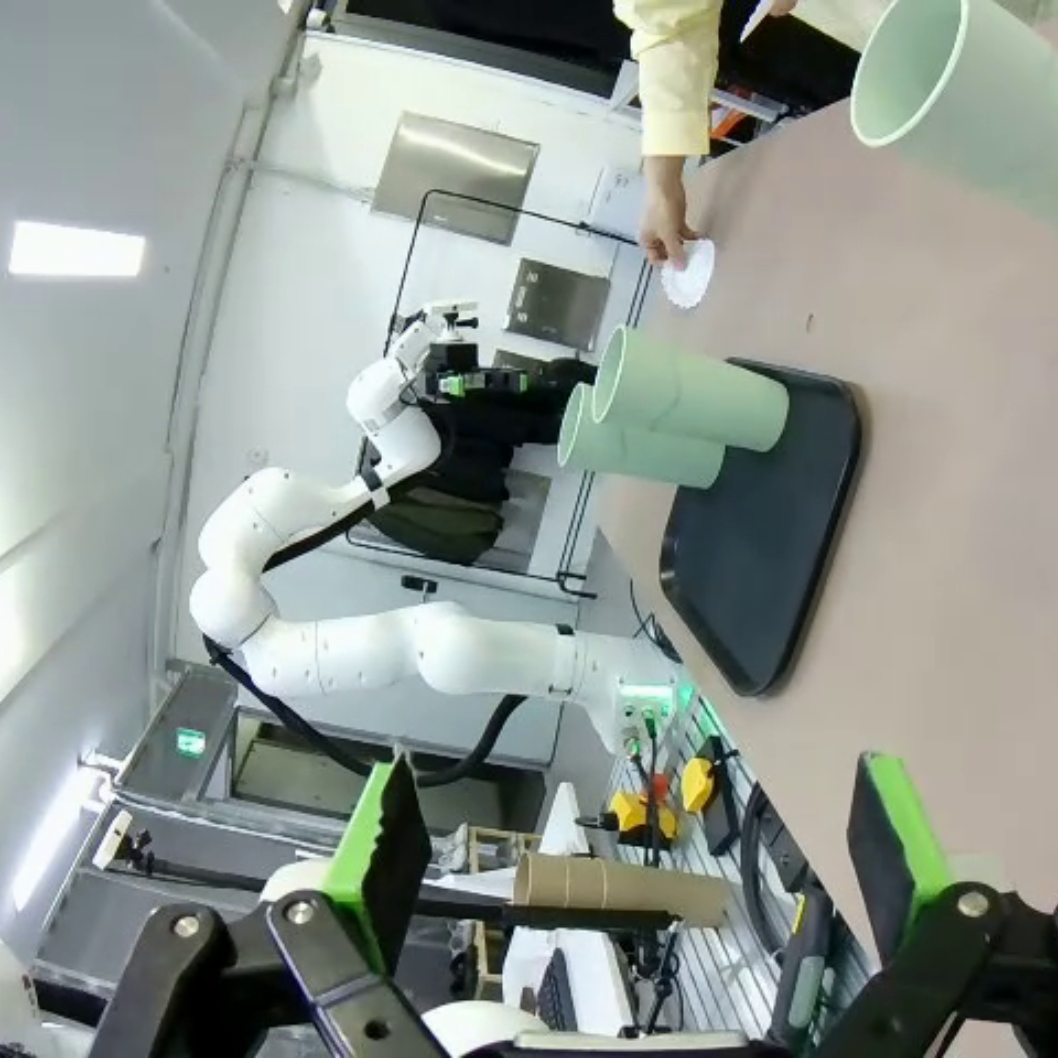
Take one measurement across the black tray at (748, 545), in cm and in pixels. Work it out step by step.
Actual size ≈ 26.3 cm
Edges: (709, 657), (804, 373)
Size in pixels = √((804 - 709)² + (657 - 373)²) = 299 px
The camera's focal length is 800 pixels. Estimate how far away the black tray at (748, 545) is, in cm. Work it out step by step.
Distance = focal length · actual size / size in pixels = 800 · 26.3 / 299 = 70.4 cm
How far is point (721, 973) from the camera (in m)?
0.861
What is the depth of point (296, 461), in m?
4.301
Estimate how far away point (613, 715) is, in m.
1.152
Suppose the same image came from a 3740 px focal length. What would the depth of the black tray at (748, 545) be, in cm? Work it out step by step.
Distance = focal length · actual size / size in pixels = 3740 · 26.3 / 299 = 329.0 cm
